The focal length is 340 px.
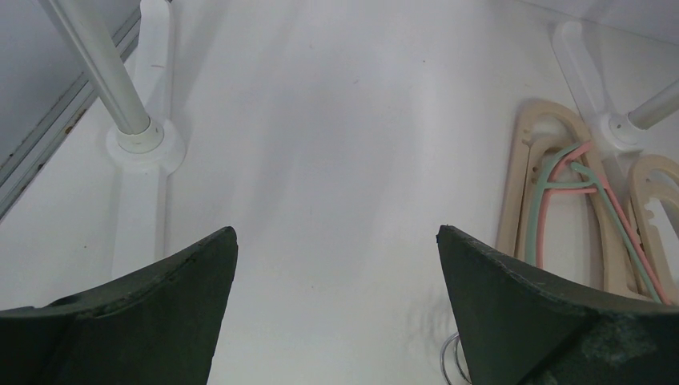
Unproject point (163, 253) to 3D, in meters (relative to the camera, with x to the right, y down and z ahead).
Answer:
(-0.146, 0.049, 0.281)

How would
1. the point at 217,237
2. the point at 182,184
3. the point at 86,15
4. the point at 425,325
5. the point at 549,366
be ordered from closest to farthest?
the point at 549,366, the point at 217,237, the point at 86,15, the point at 425,325, the point at 182,184

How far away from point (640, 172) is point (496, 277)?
379 millimetres

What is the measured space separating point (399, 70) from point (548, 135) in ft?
0.615

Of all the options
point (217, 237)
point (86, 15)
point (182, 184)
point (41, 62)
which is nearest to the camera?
point (217, 237)

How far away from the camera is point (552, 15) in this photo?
0.503m

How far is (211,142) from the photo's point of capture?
336 millimetres

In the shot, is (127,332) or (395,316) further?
(395,316)

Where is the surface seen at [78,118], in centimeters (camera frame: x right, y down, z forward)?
(-25.6, -7.4, 33.3)

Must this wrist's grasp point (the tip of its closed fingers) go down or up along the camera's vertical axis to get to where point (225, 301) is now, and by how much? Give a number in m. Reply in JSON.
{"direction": "down", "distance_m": 0.025}

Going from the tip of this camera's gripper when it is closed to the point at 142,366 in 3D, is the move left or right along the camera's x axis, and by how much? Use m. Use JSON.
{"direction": "left", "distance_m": 0.044}

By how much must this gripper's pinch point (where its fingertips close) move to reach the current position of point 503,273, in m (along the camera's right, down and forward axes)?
(0.045, 0.003, -0.058)

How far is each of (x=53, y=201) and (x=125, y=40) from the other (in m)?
0.201

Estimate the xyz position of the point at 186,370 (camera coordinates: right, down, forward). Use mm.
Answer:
(-46, 52, 101)

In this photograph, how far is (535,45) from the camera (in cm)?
46.9

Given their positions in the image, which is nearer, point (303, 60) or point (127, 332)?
point (127, 332)

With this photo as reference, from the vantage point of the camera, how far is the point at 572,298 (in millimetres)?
70

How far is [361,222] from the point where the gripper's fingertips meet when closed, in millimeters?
171

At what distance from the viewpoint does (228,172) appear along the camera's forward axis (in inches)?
12.75

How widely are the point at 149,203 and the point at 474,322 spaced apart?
0.268m

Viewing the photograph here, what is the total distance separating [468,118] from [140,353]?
0.388m

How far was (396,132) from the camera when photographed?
1.214 feet

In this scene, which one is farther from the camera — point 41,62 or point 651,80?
point 651,80

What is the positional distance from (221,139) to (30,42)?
0.693 feet

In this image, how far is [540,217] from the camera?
0.340 meters

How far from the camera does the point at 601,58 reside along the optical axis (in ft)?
1.554

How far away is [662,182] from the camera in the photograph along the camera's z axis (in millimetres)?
359
